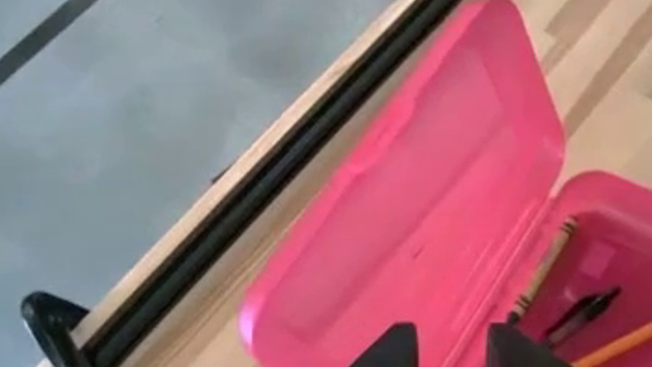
Measured horizontally, which side edge of the photo is a shorter distance from the dark pen @ (576, 314): left or right? Right.
If the orange pencil @ (651, 325) were dragged vertically to the bottom of the photo, would the bottom-left quarter contain it? No.
If someone wants to set a spoon beside the dark pen @ (576, 314) on the side opposite the gripper, which side, left or right, in the camera's view should they use? Right.
Which side of the image, left or right, is farther from the orange pencil @ (651, 325)? Left.
